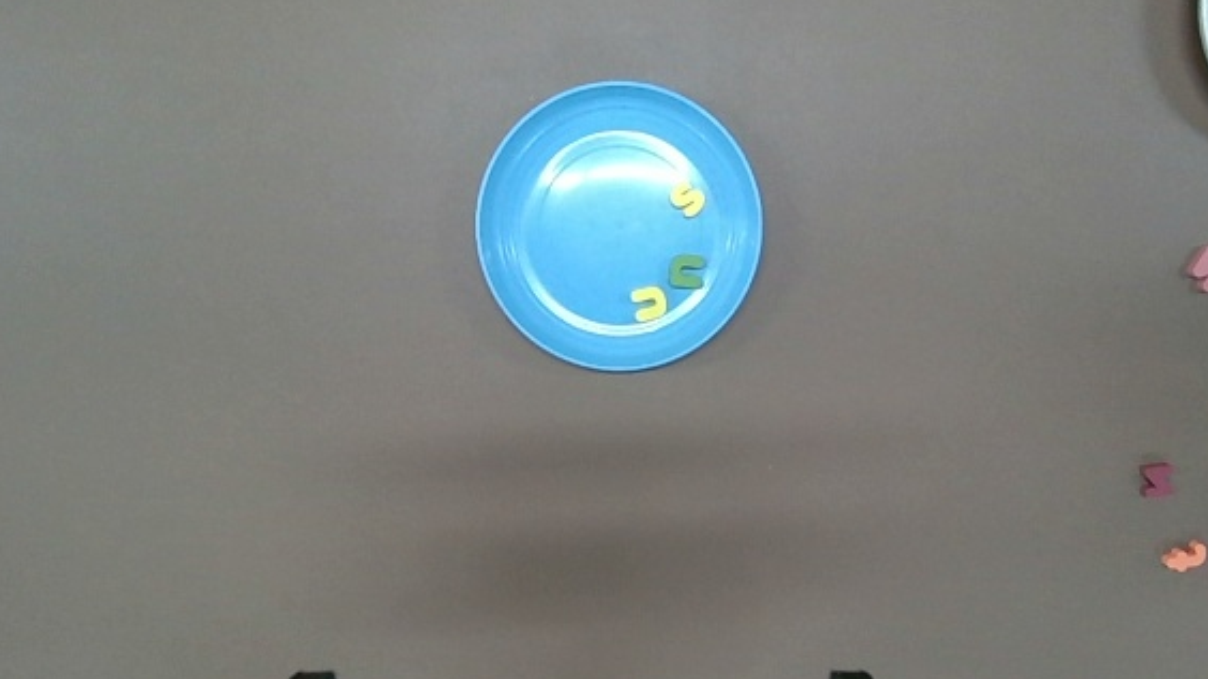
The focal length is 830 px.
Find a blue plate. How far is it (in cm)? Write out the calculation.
Position in the image: (620, 195)
Edge pixels: (618, 82), (618, 369)
Span in the image = 369 − 82 = 287 px
True span ≈ 19.7 cm
Depth = focal length × true span ÷ span in the image = 830 × 19.7 ÷ 287 = 57.0 cm
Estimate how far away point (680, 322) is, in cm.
59.7
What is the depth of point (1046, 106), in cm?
58.5
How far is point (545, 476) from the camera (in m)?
0.625
